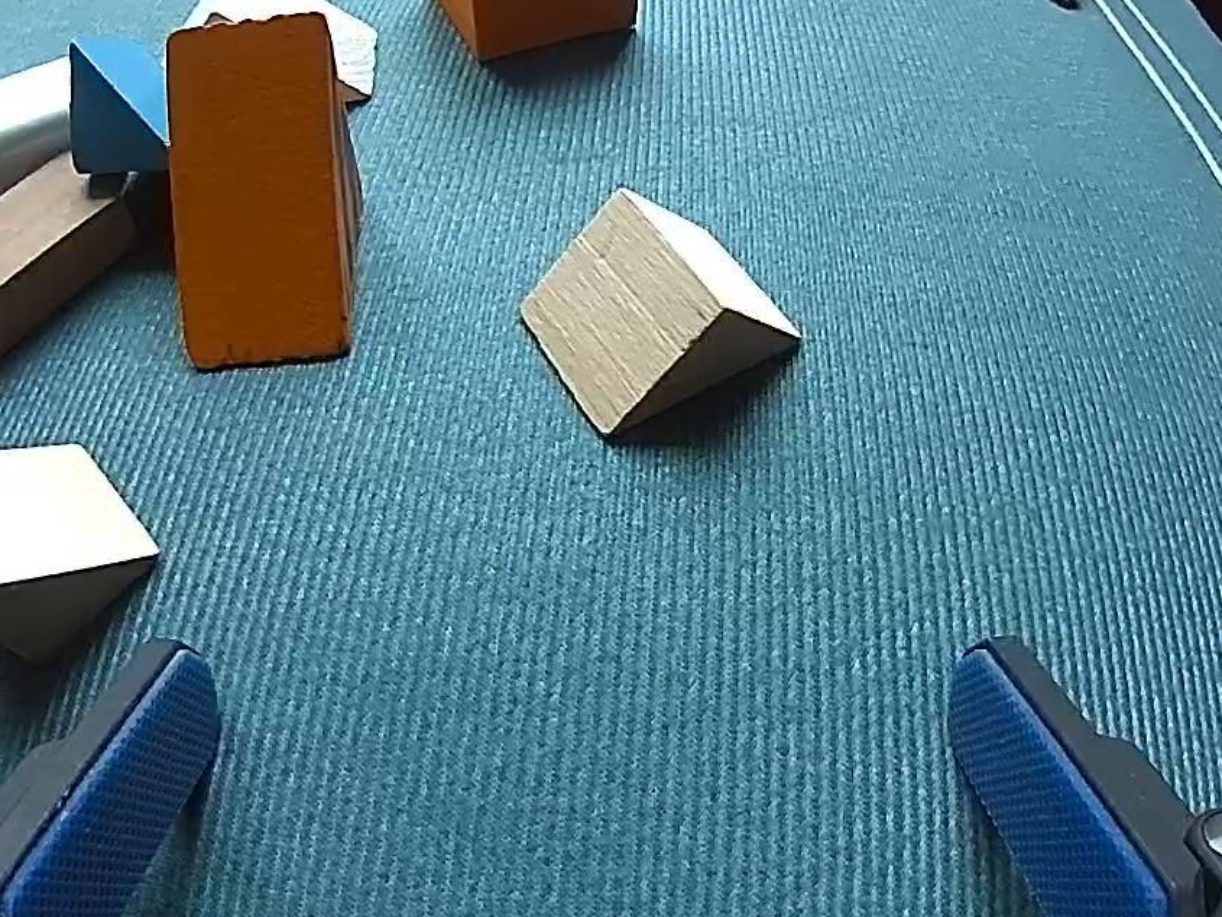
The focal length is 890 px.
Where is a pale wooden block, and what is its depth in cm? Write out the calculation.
Pixel: (641, 316)
Edge pixels: (573, 242), (704, 386)
Size in pixels = √((704 - 573)² + (386 - 242)²) = 195 px
Actual size ≈ 3.1 cm
Depth = focal length · actual size / size in pixels = 890 · 3.1 / 195 = 14.1 cm
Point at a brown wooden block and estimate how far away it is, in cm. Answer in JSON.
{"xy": [55, 230], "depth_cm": 14.4}
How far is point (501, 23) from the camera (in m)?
0.186
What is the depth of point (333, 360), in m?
0.143
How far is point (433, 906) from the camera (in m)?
0.093
